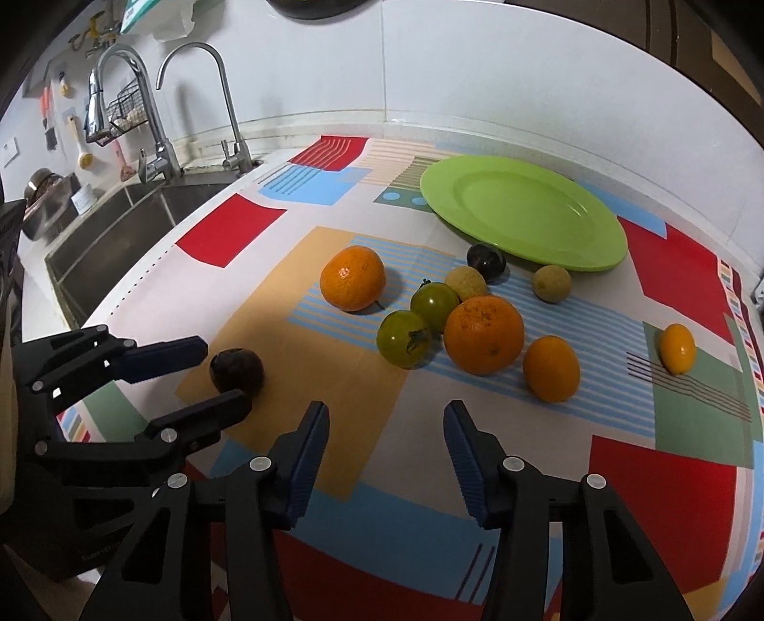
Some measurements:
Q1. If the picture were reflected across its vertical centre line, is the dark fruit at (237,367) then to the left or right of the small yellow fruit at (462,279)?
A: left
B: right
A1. B

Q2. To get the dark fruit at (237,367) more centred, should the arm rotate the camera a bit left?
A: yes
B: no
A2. A

